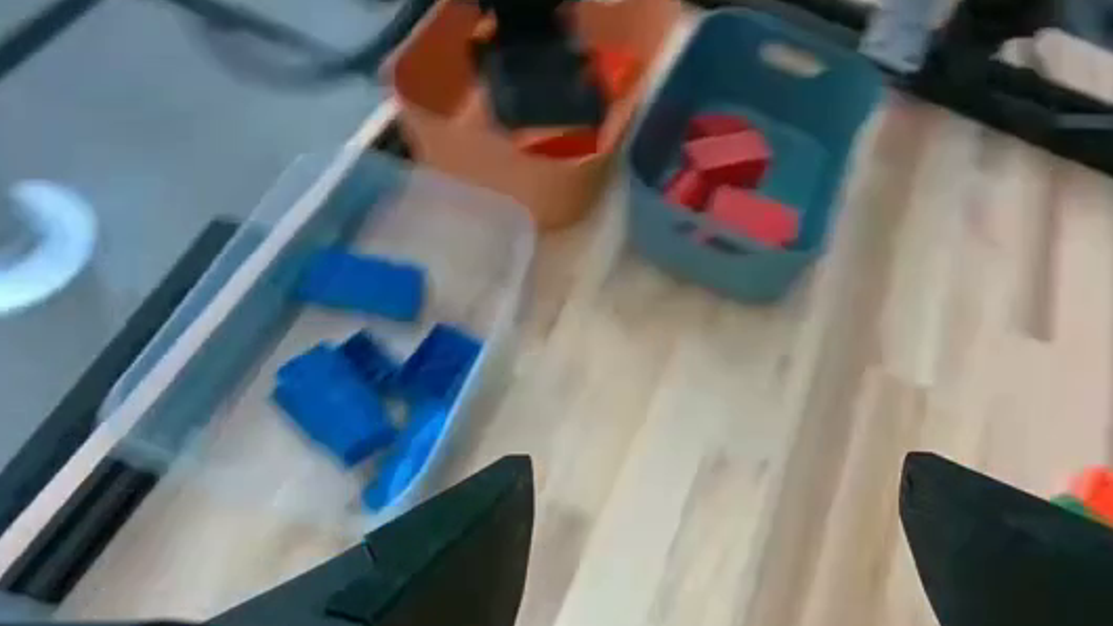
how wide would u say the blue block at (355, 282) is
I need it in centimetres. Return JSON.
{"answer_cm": 3.4}

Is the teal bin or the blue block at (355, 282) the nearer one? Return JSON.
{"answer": "blue block"}

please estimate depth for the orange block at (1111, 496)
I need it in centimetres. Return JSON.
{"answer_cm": 43.4}

